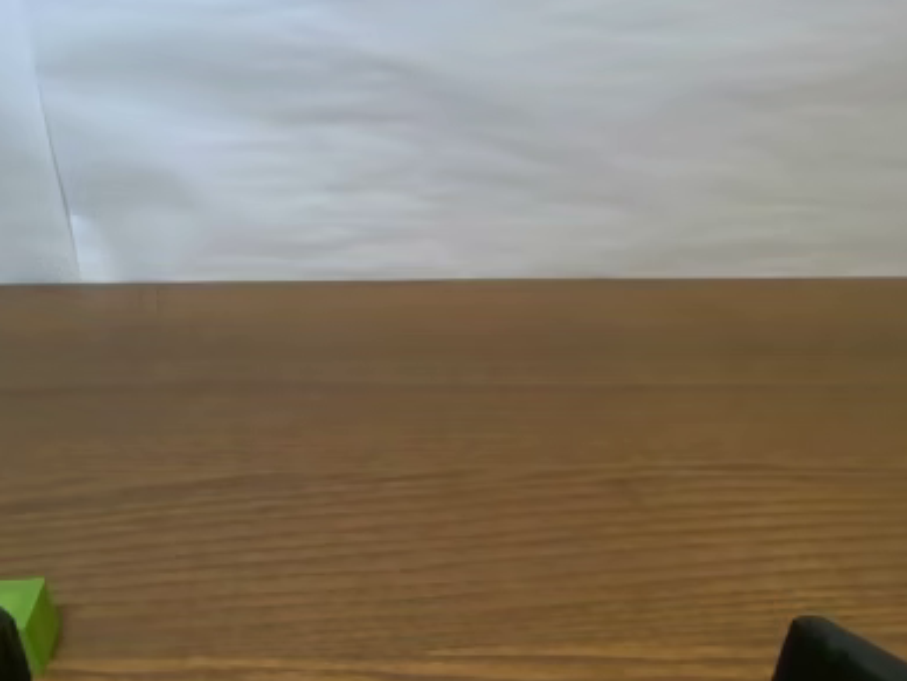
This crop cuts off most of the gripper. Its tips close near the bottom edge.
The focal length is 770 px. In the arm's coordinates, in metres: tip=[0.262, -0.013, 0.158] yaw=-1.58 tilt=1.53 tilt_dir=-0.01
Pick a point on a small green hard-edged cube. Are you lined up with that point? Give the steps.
Small green hard-edged cube: at (43, 626)
Spot straight below the gripper: below the image
Offset right in the image ≈ -0.141 m
Offset up in the image ≈ 0.147 m
Image right, in the arm's axes = (cos(yaw), sin(yaw)) = (cos(-1.58), sin(-1.58)) = (-0.009, -1.000)
Image up, in the arm's axes = (-sin(yaw), cos(yaw)) = (1.000, -0.009)
Move = offset right × image right + offset up × image up = -0.141 × (-0.009, -1.000) + 0.147 × (1.000, -0.009) = (0.148, 0.140) m
New position = tip + move = (0.262, -0.013) + (0.148, 0.140) = (0.410, 0.127) m
Distance to move = √(0.148² + 0.140²) = 0.204 m
Lined up (within 0.02 m)? 0.204 ≥ 0.02, so no
